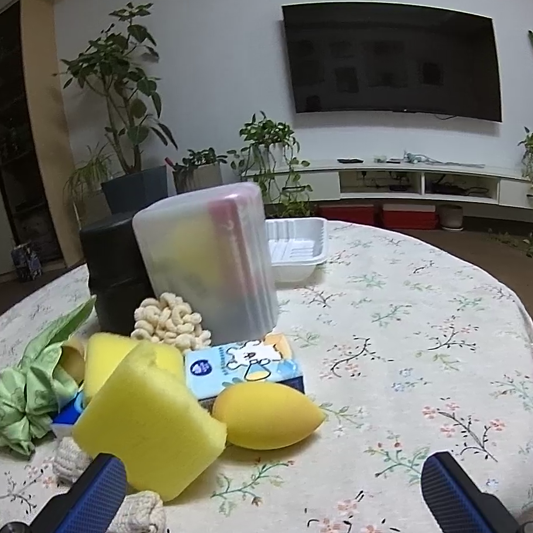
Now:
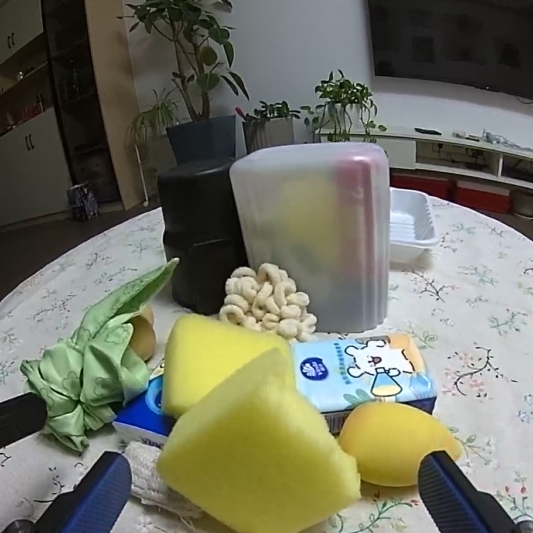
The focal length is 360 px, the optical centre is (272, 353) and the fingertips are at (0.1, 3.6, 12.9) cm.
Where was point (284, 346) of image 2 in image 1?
[177, 353]
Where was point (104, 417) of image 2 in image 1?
[45, 425]
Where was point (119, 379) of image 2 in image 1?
[53, 389]
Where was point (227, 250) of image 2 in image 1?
[139, 288]
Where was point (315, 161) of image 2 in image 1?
[196, 204]
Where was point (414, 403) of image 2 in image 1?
[283, 382]
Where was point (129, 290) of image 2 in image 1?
[59, 324]
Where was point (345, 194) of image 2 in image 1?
[219, 227]
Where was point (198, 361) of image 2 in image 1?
[102, 365]
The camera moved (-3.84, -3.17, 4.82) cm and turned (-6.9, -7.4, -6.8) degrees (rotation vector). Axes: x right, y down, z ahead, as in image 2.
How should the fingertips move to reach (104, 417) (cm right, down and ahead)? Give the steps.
In image 1: (45, 425)
Lens distortion: noticeable, but triangulation still works here
Corrected for the turn = (45, 425) rotated by (6.9, 7.4, 6.8) degrees = (104, 355)
Shift in y = 355 - 417 = -62 px
Pixels from centre = 355 - 353 = 2 px
Depth = (focal length * move down - pixels from centre * move ahead) / shift = (360 * (-3.17) - 2 * 4.82) / (-62) = (-1141.2 - 9.64) / (-62) = -1150.84 / (-62) = 18.6 cm
Right of the camera ~ -9.5 cm
Down from the camera ~ 3.6 cm
From the fingertips = (right, down, depth) - fingertips = (-9.5, 3.6, 18.6) - (0.1, 3.6, 12.9) = (-9.6, 0.0, 5.7) cm
Would closing now pinch that exact spot? no
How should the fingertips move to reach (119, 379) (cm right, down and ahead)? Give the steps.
In image 1: (53, 389)
Lens distortion: noticeable, but triangulation still works here
Corrected for the turn = (53, 389) rotated by (6.9, 7.4, 6.8) degrees = (112, 323)
Shift in y = 323 - 379 = -56 px
Pixels from centre = 323 - 353 = -30 px
Depth = (focal length * move down - pixels from centre * move ahead) / shift = (360 * (-3.17) - (-30) * 4.82) / (-56) = (-1141.2 - (-144.6)) / (-56) = -996.6 / (-56) = 17.8 cm
Right of the camera ~ -8.0 cm
Down from the camera ~ 1.3 cm
From the fingertips = (right, down, depth) - fingertips = (-8.0, 1.3, 17.8) - (0.1, 3.6, 12.9) = (-8.1, -2.3, 4.9) cm
Would closing now pinch that exact spot? no
